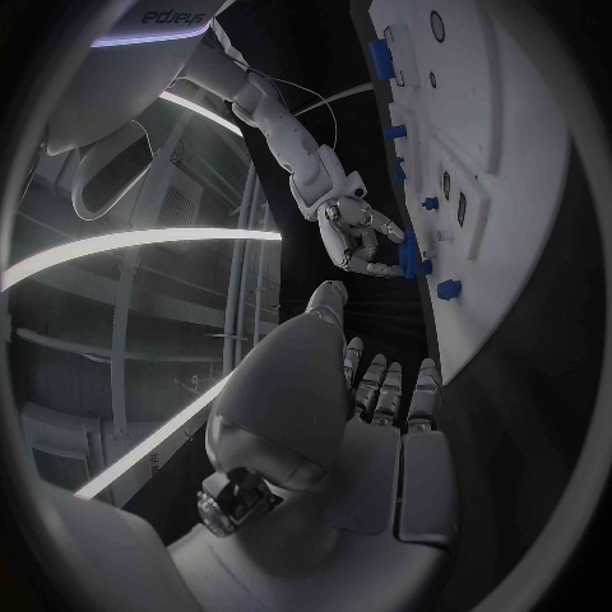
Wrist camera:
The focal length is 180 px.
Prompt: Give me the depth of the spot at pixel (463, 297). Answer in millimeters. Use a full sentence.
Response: Seen from the camera, the spot at pixel (463, 297) lies at a depth of 114 millimeters.

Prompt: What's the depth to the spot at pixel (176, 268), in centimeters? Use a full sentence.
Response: Relative to the camera, the spot at pixel (176, 268) sits at a depth of 172.7 centimeters.

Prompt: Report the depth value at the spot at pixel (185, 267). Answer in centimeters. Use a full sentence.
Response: The spot at pixel (185, 267) appears at a camera distance of 181.9 centimeters.

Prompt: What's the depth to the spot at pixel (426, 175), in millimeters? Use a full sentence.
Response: The camera sees the spot at pixel (426, 175) at a depth of 156 millimeters.

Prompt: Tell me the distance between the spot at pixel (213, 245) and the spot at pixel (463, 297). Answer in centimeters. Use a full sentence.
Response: As the crow flies, the spot at pixel (213, 245) to the spot at pixel (463, 297) is 255.2 centimeters.

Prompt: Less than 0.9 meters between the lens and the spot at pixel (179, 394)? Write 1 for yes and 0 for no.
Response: 0

